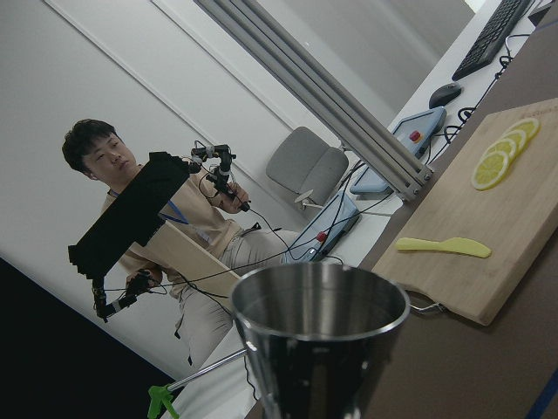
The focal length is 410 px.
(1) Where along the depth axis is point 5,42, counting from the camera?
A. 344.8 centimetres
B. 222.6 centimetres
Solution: B. 222.6 centimetres
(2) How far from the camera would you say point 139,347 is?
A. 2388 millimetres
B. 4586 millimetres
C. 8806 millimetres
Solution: A. 2388 millimetres
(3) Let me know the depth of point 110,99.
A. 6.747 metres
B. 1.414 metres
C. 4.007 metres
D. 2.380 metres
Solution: D. 2.380 metres
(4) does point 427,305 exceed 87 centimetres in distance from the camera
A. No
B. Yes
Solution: A. No
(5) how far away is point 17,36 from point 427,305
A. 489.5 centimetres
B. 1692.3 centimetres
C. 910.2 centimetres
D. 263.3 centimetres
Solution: D. 263.3 centimetres
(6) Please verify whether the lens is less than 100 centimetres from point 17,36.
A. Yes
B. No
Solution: B. No
